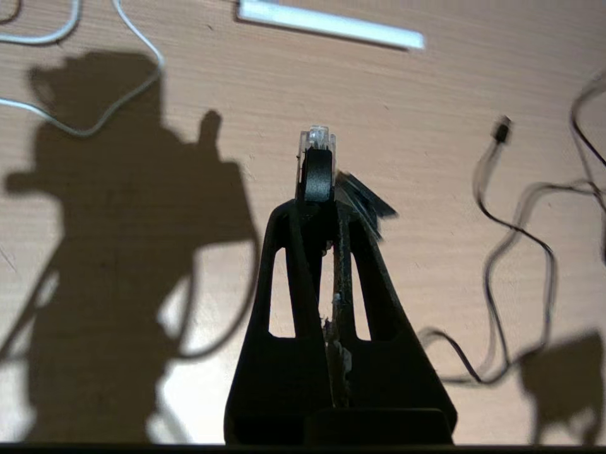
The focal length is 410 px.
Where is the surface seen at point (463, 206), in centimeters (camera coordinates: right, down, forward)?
(15.5, -2.0, 40.8)

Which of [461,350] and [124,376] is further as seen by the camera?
[461,350]

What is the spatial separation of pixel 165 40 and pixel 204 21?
0.120ft

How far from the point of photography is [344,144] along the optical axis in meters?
0.361

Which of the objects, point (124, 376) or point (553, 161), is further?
point (553, 161)

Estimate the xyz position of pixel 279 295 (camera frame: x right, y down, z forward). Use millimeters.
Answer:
(-19, 53, 312)

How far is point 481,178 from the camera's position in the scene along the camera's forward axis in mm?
423

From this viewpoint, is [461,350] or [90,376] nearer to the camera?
[90,376]

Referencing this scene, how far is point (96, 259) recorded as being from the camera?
26.9cm

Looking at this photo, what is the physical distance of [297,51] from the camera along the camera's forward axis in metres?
0.352

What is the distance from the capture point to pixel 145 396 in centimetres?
27.1

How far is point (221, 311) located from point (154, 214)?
0.086m

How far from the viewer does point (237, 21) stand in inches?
13.04

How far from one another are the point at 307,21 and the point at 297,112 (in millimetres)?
74

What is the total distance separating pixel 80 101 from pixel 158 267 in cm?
12.7

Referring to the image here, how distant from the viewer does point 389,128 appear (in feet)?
1.256

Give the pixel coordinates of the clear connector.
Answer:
(314,137)

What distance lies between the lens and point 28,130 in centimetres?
25.7
